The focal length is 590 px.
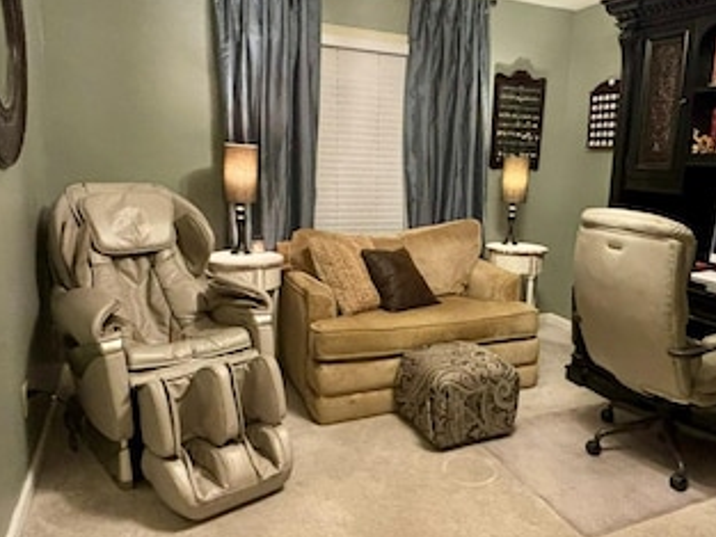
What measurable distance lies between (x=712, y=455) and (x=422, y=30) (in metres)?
2.93

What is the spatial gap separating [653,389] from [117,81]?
3090mm

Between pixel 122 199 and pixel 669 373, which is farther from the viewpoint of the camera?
pixel 122 199

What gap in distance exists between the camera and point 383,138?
12.8ft

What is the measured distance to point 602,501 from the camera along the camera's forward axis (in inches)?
87.4

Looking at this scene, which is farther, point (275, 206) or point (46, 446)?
point (275, 206)

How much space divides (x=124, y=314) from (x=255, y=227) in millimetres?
1007

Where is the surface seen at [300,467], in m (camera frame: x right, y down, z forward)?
(-0.22, 0.84, 2.55)

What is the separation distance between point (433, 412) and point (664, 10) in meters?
2.31

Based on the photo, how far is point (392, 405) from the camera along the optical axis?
304 centimetres

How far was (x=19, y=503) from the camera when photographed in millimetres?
2218

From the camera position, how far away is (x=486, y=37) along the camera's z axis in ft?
12.6

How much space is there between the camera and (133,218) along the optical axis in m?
2.90

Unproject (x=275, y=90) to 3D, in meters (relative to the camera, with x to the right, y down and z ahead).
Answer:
(-0.45, -1.04, 3.49)

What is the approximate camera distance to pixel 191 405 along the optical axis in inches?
91.0

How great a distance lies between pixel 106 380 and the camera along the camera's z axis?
224 cm

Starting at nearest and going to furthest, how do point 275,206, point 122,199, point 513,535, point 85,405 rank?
point 513,535 < point 85,405 < point 122,199 < point 275,206

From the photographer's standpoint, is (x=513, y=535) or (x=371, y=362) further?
(x=371, y=362)

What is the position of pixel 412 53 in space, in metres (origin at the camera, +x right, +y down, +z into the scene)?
(0.38, -1.39, 3.76)

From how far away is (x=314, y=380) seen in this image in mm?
2950

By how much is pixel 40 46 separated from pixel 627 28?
3035 millimetres

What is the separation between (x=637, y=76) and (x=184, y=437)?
2.81m

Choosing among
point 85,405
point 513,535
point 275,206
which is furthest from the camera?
point 275,206
